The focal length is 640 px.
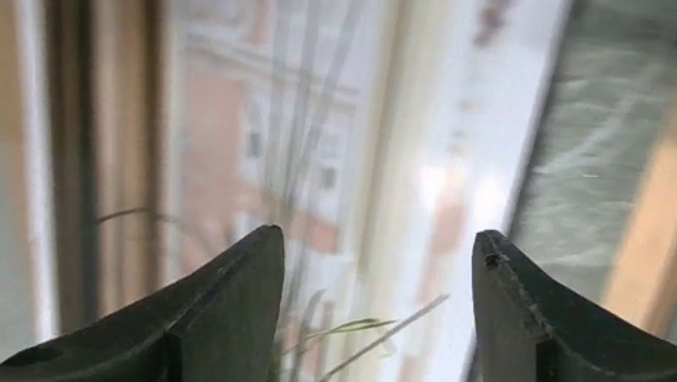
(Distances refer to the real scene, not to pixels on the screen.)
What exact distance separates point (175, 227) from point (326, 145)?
0.12 metres

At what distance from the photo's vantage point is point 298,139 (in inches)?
10.60

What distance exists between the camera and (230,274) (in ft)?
0.37

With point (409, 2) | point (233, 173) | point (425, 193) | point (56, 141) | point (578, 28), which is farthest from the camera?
point (56, 141)

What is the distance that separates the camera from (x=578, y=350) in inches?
2.89

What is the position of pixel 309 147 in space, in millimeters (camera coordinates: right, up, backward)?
(-11, 18, -266)

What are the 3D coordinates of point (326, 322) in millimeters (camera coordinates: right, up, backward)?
(-5, -59, -293)

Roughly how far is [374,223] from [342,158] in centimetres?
2.9

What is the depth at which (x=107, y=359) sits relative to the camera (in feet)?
0.25

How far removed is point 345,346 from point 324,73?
0.12 metres

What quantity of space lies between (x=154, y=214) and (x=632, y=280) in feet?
0.81

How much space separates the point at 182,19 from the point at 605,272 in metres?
0.21

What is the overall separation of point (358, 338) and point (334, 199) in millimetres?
65

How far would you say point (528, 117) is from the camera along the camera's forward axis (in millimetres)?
205

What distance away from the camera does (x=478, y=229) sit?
22.9 centimetres

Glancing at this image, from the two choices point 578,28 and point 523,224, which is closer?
point 578,28

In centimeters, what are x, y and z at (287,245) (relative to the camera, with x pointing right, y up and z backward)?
(-2.2, -2.4, -29.3)

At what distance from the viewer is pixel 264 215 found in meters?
0.30

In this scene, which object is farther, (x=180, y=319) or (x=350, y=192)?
(x=350, y=192)

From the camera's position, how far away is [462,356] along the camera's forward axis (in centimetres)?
25.2

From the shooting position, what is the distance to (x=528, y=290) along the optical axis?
0.10 metres

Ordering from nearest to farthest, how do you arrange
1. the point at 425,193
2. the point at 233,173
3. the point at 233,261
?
the point at 233,261, the point at 425,193, the point at 233,173

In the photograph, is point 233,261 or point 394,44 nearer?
point 233,261
